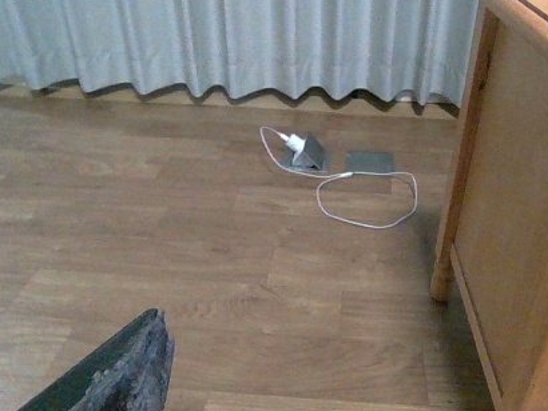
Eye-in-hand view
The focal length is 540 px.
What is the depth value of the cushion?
cushion not found
Locate the white plug and estimate the distance from the camera (feet).
[294, 144], 4.5 feet
